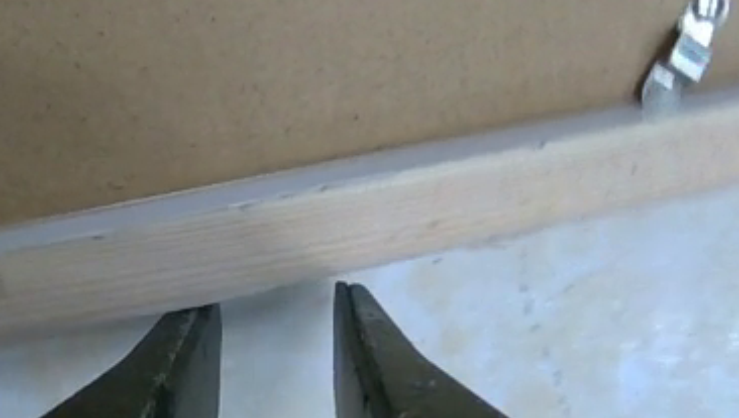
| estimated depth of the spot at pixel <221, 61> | 5in. |
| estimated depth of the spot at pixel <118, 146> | 5in. |
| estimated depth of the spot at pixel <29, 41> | 5in. |
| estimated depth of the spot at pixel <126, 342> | 6in. |
